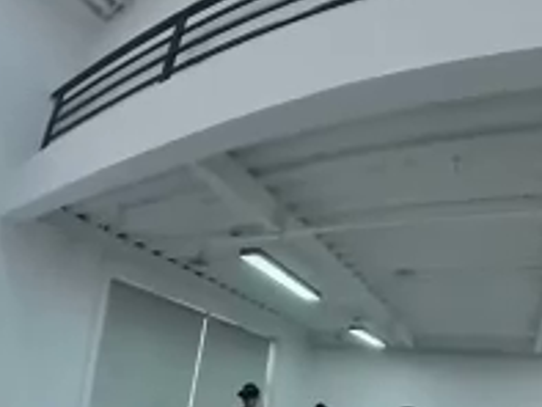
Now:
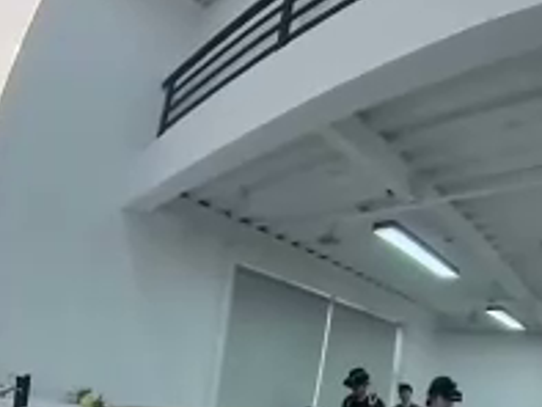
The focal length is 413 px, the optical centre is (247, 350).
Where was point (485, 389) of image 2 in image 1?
[351, 400]
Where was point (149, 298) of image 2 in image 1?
[23, 308]
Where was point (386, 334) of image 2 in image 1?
[259, 348]
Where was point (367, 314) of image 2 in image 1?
[241, 329]
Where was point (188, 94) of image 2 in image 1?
[75, 109]
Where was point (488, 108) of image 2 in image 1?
[346, 155]
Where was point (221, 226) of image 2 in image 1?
[98, 241]
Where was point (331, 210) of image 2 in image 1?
[205, 232]
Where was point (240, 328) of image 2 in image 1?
[113, 340]
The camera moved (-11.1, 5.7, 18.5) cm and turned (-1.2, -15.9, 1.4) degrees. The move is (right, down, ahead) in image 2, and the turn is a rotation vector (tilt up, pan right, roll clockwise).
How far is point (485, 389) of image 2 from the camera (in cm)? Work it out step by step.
In image 1: (351, 400)
Lens distortion: too large to triangulate
Depth ~ 507.2 cm
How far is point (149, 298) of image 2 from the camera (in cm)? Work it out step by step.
In image 1: (23, 308)
Lens distortion: too large to triangulate
Depth ~ 350.2 cm
